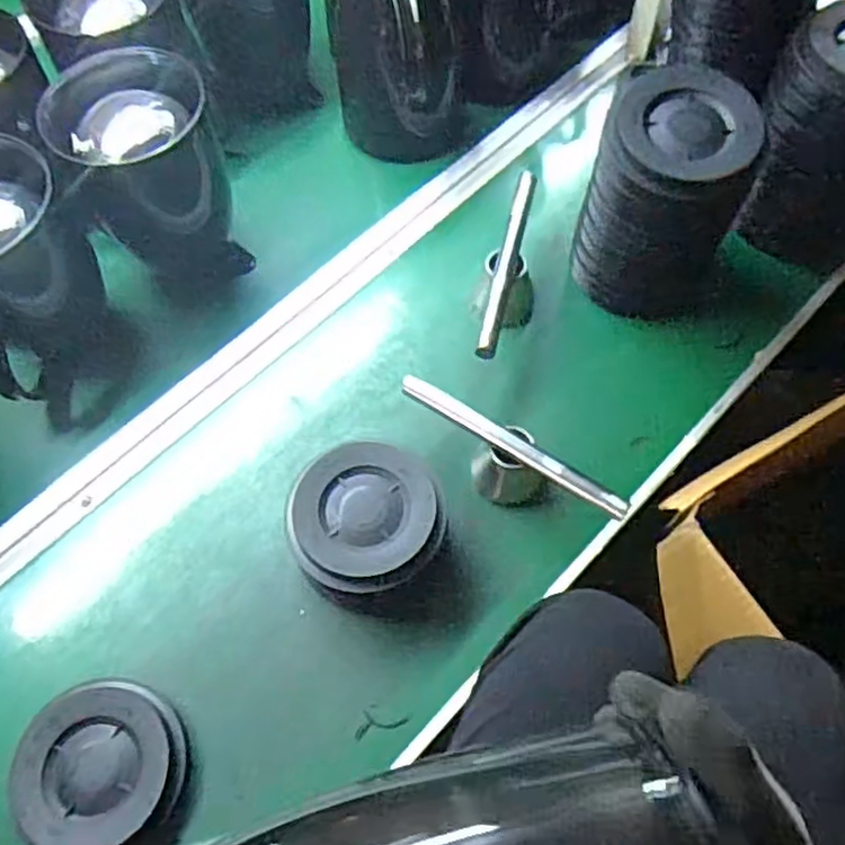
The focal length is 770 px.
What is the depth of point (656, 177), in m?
0.622
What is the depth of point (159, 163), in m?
0.635
